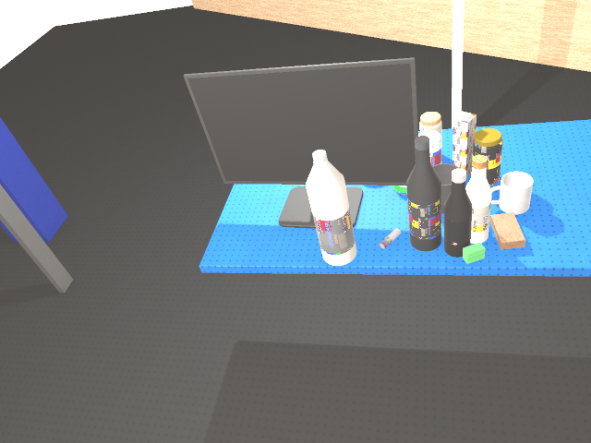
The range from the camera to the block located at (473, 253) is 1.1 m.
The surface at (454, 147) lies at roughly 1.3 m from the camera.
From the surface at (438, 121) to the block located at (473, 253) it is 0.4 m.
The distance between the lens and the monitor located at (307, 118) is 1.2 m.
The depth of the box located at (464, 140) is 1.3 m.
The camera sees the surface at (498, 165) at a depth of 1.3 m.
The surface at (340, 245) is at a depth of 1.2 m.
